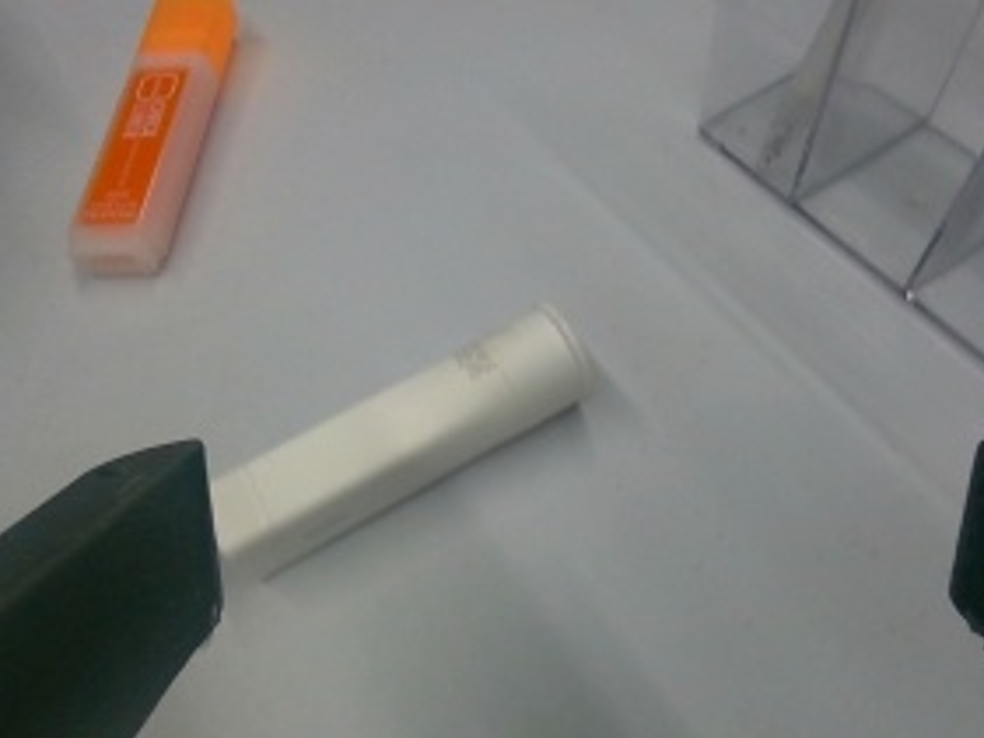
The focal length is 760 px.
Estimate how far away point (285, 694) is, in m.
0.161
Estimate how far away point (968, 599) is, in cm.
8.8
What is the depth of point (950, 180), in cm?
20.4
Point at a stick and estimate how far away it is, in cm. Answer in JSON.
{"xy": [407, 435], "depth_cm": 16.6}
